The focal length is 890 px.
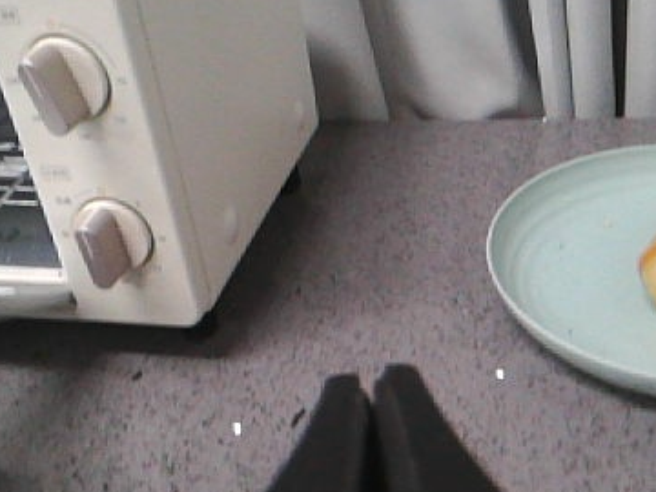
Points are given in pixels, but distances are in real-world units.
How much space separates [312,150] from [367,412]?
1.706 feet

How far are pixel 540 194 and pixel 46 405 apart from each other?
0.28 metres

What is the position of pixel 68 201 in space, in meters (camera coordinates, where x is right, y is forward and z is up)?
(-0.112, 0.393, 0.020)

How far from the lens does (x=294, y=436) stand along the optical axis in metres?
0.39

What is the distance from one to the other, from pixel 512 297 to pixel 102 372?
7.94 inches

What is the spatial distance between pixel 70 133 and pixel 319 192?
217mm

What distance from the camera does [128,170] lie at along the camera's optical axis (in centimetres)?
37.6

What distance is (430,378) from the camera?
408 millimetres

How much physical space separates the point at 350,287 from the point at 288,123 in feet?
0.34

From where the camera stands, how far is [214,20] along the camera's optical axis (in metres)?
0.41

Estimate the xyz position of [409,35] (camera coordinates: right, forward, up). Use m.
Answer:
(0.056, 0.612, 0.147)

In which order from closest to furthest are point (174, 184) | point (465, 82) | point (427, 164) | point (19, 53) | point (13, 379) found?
point (19, 53)
point (174, 184)
point (13, 379)
point (427, 164)
point (465, 82)

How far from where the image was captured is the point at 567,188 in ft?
1.63

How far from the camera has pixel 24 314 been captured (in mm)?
437

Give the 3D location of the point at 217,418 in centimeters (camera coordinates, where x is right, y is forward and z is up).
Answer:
(-4.9, 40.7, -7.6)

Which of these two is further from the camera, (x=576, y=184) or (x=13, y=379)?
(x=576, y=184)

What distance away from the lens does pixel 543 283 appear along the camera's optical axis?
448mm

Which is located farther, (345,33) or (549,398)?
(345,33)

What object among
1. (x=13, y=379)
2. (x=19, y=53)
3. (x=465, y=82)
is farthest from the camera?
(x=465, y=82)

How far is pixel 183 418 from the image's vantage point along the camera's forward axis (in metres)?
0.41

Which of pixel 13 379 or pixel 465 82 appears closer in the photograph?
pixel 13 379

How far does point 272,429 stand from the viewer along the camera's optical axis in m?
0.40

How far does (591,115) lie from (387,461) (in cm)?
54.8
